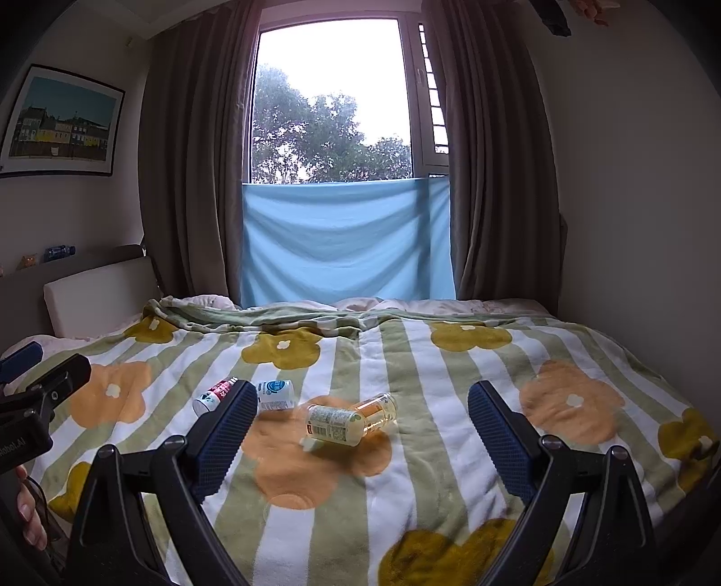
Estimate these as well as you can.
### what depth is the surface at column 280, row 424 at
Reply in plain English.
It's about 495 mm away.

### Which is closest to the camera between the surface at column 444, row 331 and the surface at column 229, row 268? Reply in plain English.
The surface at column 444, row 331 is nearer.

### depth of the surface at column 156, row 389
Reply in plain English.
The surface at column 156, row 389 sits about 538 mm away.

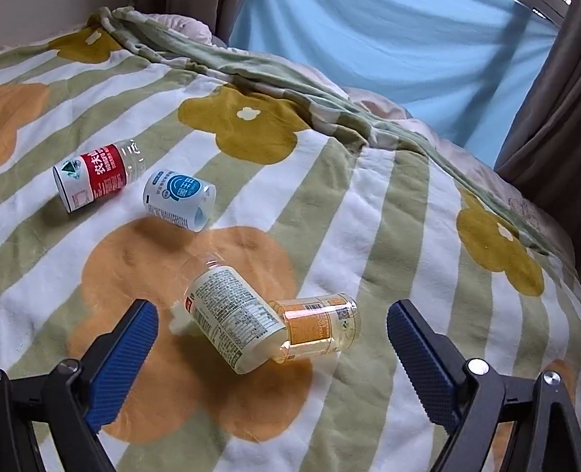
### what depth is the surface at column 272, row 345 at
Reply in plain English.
It's about 232 mm away.

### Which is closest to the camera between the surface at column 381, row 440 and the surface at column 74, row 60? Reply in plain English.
The surface at column 381, row 440 is nearer.

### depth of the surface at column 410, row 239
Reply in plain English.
The surface at column 410, row 239 sits about 428 mm away.

